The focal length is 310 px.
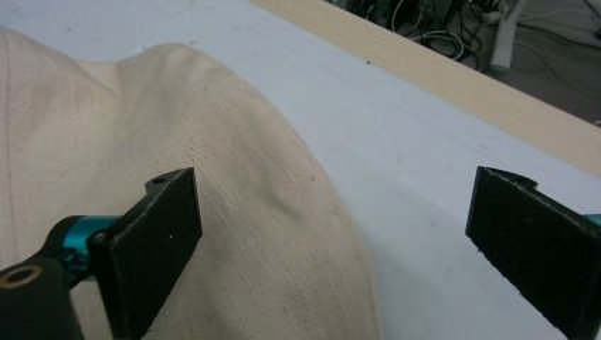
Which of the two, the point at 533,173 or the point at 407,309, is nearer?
the point at 407,309

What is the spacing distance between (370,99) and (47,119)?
17.9 cm

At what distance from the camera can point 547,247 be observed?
6.9 centimetres

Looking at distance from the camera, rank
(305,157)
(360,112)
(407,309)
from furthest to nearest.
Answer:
(360,112), (305,157), (407,309)

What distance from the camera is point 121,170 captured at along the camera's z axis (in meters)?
0.146

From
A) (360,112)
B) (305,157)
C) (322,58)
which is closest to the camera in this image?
(305,157)

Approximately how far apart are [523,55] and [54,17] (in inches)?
67.33

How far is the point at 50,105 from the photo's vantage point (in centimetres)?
16.9

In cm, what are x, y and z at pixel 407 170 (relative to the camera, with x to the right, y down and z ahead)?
(5.4, 0.1, 15.5)

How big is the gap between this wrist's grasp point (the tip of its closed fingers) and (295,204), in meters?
0.030

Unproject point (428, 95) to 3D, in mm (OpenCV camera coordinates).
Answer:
(79, -45, 189)

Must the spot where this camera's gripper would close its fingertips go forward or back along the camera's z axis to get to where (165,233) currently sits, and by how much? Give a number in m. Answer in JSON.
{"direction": "back", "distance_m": 0.035}

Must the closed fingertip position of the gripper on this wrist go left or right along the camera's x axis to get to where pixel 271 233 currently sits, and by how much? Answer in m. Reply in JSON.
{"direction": "left", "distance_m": 0.021}

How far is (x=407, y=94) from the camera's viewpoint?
189 millimetres

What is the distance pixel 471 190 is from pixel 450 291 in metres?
0.053

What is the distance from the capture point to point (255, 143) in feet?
0.506

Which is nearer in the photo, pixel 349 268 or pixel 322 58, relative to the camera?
pixel 349 268

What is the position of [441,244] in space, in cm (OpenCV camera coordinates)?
(6.1, 3.2, 13.3)

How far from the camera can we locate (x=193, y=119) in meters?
0.159

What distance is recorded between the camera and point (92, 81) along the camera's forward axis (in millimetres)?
182

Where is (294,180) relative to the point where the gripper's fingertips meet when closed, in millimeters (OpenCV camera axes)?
(-12, -1, 32)

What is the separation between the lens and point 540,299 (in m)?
0.071

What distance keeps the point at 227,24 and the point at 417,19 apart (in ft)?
4.664

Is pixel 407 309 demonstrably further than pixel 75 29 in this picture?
No

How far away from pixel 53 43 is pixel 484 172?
0.849 ft

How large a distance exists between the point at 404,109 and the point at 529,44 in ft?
5.593

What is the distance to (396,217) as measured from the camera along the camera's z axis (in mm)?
140
